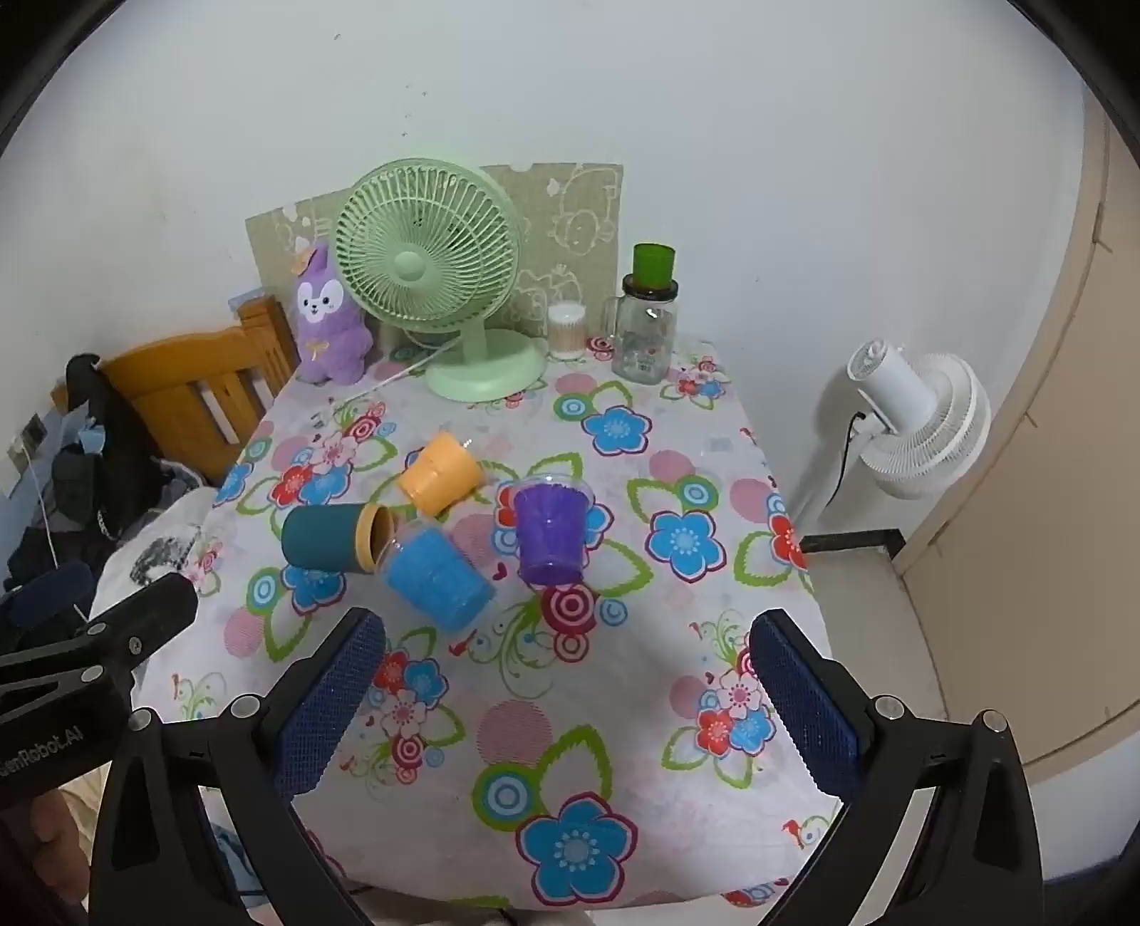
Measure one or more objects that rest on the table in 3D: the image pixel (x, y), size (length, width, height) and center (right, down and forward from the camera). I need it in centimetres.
blue plastic cup: [420, 563], [8.5, 5.8, 6.9], [-10.9, 10.4, 34.2] cm
purple plastic cup: [551, 511], [7.6, 6.5, 6.9], [-1.5, 6.7, 37.8] cm
orange cup: [444, 471], [7.3, 4.9, 6.8], [-13.0, 2.0, 42.6] cm

